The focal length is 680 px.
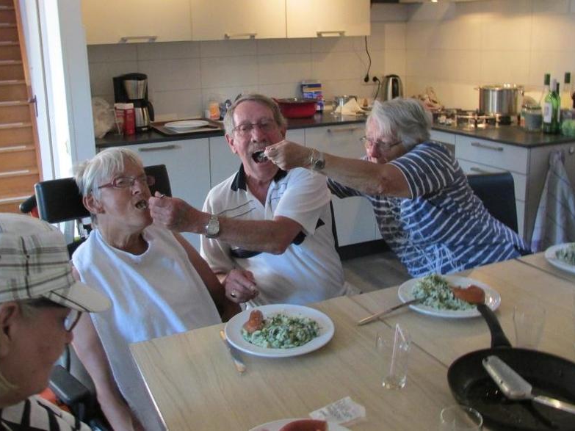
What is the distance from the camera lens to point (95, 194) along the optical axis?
1981mm

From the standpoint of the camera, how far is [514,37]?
4.29 meters

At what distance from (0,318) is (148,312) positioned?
36.9 inches

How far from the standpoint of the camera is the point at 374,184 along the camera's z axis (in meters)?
2.15

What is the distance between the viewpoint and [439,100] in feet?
16.1

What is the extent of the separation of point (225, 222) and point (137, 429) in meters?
0.65

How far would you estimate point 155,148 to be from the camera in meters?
3.79

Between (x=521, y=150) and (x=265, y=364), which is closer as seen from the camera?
(x=265, y=364)

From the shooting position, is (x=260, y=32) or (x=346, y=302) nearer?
(x=346, y=302)

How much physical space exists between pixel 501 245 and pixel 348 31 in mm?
2588

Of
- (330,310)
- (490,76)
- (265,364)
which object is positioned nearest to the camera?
(265,364)

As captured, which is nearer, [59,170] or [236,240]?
[236,240]

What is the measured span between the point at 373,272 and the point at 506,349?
287 centimetres

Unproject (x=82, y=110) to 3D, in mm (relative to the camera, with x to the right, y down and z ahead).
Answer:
(-1073, -550, 3515)

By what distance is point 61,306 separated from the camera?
1.09 m

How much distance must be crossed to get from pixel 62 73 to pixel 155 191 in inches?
61.4

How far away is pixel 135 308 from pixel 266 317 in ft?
1.35

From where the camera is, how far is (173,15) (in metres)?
3.98

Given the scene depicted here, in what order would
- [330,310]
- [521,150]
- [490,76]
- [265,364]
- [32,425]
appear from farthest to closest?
[490,76], [521,150], [330,310], [265,364], [32,425]

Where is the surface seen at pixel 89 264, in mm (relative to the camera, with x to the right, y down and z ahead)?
(-558, 139, 1898)

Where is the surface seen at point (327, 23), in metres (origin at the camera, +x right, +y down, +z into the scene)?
(0.27, -1.27, 4.49)

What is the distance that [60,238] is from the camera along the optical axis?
110 centimetres

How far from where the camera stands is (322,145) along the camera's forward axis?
4.31m
